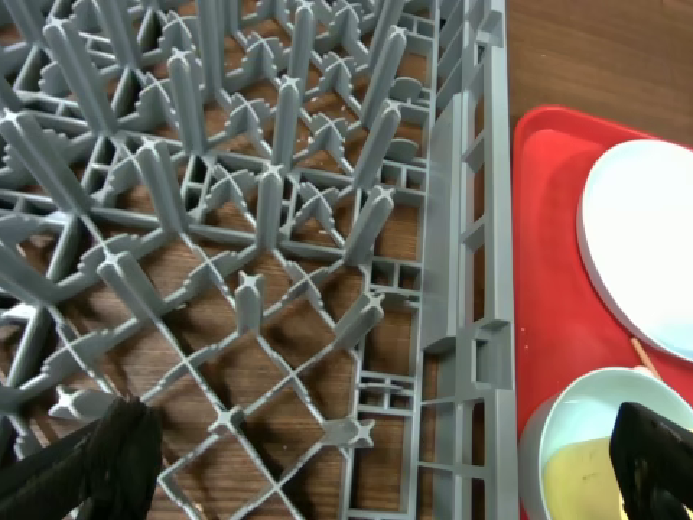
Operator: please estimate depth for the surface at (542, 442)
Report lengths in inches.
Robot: 9.1 in.
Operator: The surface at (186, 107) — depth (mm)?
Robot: That's 249 mm.
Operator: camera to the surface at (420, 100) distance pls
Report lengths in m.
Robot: Estimated at 0.343 m.
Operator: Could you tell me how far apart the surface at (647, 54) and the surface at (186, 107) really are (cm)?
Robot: About 44.6 cm, straight-line.
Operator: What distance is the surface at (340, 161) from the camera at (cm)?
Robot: 31.0 cm or so.
